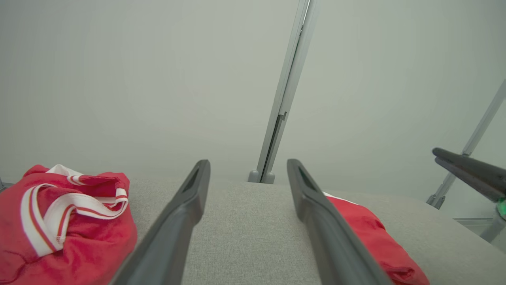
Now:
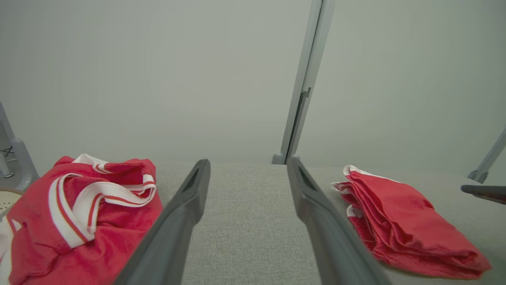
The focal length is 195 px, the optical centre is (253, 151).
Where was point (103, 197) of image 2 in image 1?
[75, 208]
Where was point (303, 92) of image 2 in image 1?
[279, 114]
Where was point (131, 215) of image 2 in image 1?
[101, 227]
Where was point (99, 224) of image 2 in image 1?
[68, 234]
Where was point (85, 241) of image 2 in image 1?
[54, 250]
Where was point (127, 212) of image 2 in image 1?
[98, 224]
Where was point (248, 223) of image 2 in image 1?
[216, 238]
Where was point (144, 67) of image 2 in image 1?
[128, 80]
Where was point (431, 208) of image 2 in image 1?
[382, 228]
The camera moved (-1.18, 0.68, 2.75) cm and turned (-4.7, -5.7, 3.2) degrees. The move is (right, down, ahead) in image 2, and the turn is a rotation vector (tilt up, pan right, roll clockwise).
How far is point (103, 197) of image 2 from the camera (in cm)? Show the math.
Match in image 1: (75, 208)
Lens distortion: too large to triangulate
Depth ≈ 20.8 cm
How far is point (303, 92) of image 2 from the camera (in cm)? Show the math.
Match in image 1: (279, 114)
Lens distortion: small
Without the rotation = (279, 114) rotated by (4.7, 5.7, -3.2) degrees = (297, 94)
Parallax in x = 297 − 303 = -6 px, too small to triangulate
Depth ≈ 68.8 cm
